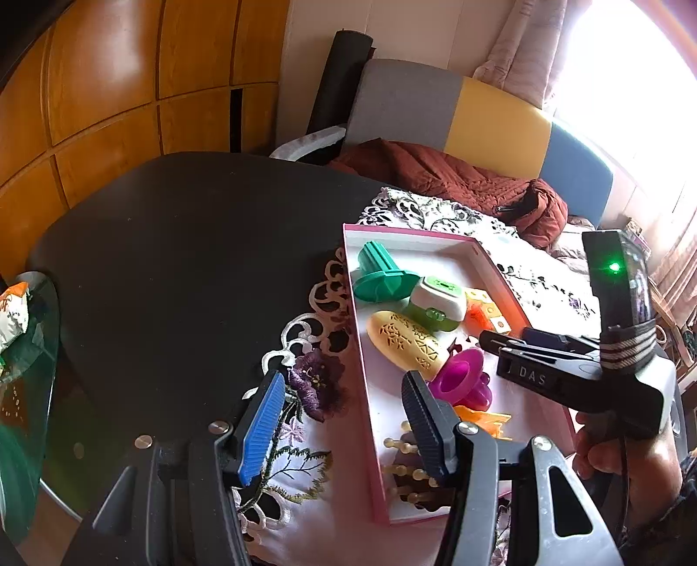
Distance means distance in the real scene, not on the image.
Q1. Give me the direct distance from pixel column 276, row 133 to pixel column 193, row 143. No need to be exact.
A1. 24 in

Q2. How much distance separates the camera from pixel column 332, row 379? No need to be exact.
A2. 8 in

Q3. What's the range from the camera to pixel column 273, row 110? No need to be exact.
A3. 43 in

Q4. Let me know the depth of pixel column 175, row 184. No need to be exact.
A4. 16 in

Q5. Quick one: pixel column 193, row 143 or pixel column 190, row 194, which is farther out from the camera?
A5. Pixel column 193, row 143

Q6. How far off is pixel column 215, row 107 from whoever took this picture? No need to be exact.
A6. 30 in

